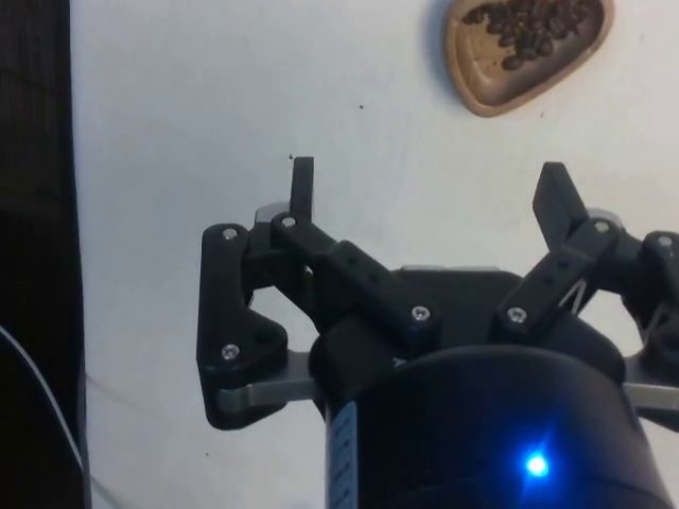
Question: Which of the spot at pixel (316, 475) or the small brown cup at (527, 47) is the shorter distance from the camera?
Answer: The small brown cup at (527, 47)

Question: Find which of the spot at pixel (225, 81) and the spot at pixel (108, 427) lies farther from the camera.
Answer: The spot at pixel (108, 427)

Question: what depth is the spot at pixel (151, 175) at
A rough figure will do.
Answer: Roughly 47 cm

